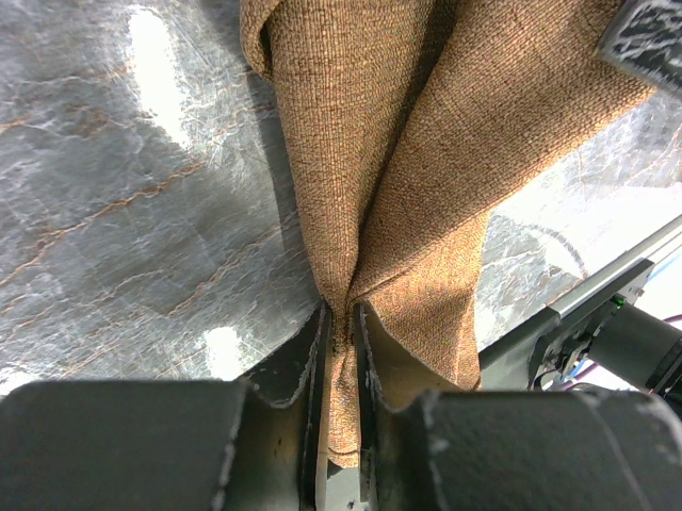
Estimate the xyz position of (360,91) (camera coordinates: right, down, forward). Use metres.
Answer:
(0.003, -0.041, 0.102)

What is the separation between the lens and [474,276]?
0.176 metres

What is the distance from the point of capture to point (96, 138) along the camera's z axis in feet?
0.280

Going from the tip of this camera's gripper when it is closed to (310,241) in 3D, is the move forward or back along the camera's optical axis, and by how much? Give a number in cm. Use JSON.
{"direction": "back", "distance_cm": 2.6}

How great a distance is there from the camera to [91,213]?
9.1 cm

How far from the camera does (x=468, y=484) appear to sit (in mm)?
31

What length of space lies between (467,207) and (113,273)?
0.308 feet

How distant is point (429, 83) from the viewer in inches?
4.55

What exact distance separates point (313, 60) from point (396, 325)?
0.099m

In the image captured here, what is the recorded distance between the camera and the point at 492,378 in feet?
0.977

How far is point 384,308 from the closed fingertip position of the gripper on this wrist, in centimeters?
1.5

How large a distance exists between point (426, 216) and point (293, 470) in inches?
3.27

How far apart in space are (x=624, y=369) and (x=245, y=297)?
358mm

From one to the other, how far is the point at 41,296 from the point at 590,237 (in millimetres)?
319

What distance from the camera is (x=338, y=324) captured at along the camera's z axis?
0.143 metres

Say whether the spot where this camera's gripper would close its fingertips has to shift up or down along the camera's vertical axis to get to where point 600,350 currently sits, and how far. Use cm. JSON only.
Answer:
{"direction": "down", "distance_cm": 6.4}

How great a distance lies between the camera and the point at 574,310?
1.123 feet

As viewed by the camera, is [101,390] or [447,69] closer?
[101,390]

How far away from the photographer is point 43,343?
0.321 feet

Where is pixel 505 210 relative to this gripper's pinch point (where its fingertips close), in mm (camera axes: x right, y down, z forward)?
(79, -41, 53)

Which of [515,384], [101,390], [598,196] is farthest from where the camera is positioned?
[515,384]

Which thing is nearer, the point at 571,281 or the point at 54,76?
the point at 54,76

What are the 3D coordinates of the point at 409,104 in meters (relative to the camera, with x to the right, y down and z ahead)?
(0.019, -0.045, 0.124)

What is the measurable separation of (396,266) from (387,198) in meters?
0.022

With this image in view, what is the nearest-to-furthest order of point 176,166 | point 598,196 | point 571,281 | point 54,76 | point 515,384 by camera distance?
point 54,76 < point 176,166 < point 598,196 < point 571,281 < point 515,384

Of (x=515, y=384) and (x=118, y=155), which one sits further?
(x=515, y=384)

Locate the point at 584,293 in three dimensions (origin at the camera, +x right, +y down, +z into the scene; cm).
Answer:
(19.7, 3.0, 34.5)
